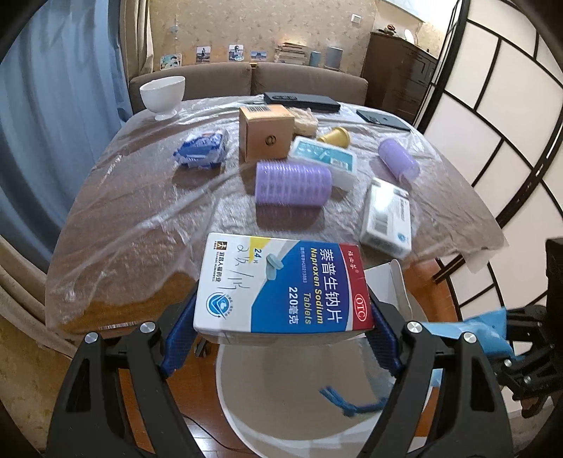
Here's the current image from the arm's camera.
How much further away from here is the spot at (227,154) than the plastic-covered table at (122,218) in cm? 7.9 centimetres.
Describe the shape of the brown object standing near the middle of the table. Box-shaped, with flat sides
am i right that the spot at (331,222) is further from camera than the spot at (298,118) No.
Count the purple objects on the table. There are two purple objects on the table.
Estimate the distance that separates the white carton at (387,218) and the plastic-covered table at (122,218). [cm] 26.6 centimetres.
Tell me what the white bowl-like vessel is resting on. The plastic-covered table
